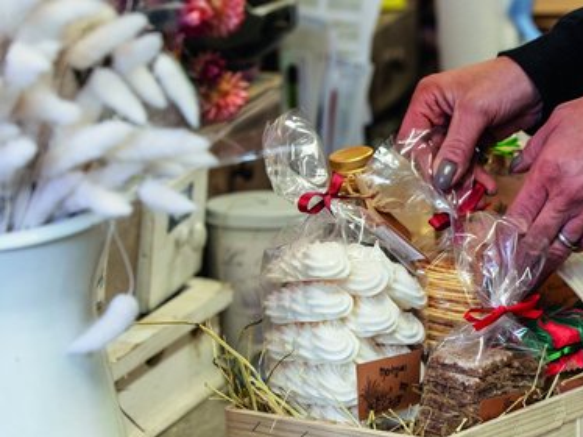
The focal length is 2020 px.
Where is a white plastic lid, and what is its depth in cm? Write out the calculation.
Position in the image: (251, 211)
Edges: (208, 209), (303, 214)
Apparent size = sqrt((303 - 208)**2 + (214 - 209)**2) = 95 px
Actual size ~ 9.3 cm
Distance = focal length * actual size / apparent size = 2020 * 9.3 / 95 = 197.7 cm
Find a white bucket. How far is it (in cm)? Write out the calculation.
Position in the image: (243, 255)
Edges: (237, 348), (250, 192)
Apparent size = sqrt((250 - 237)**2 + (348 - 192)**2) = 157 px
Actual size ~ 15.3 cm
Distance = focal length * actual size / apparent size = 2020 * 15.3 / 157 = 196.9 cm
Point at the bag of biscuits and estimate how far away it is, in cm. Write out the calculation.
Position in the image: (337, 294)
Edges: (290, 113), (365, 419)
Apparent size = sqrt((365 - 290)**2 + (419 - 113)**2) = 315 px
Actual size ~ 24.1 cm
Distance = focal length * actual size / apparent size = 2020 * 24.1 / 315 = 154.5 cm
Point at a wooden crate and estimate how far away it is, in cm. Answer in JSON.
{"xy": [167, 361], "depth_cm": 184.8}
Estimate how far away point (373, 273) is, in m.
1.535
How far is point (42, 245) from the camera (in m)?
1.284
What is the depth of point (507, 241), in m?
1.586
